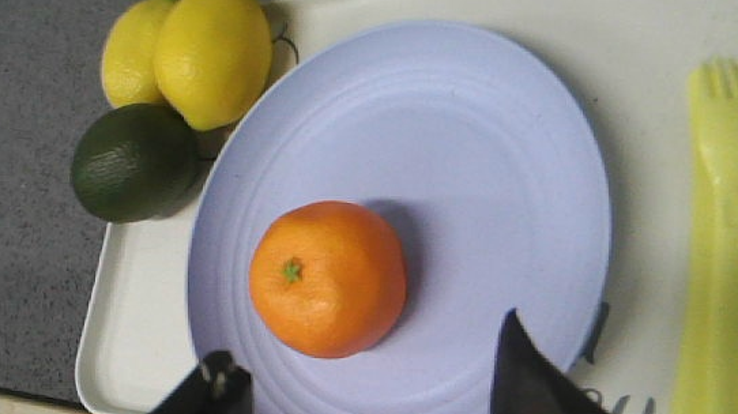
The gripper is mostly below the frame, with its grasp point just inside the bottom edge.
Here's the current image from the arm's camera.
Operator: Would a 59 cm advance of the TCP along its approach vector fall short of the plate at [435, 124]? Yes or no?
Robot: No
Operator: How far is the plate laterally from where the fingertips are? No need to be exact.
Robot: Right 4 cm
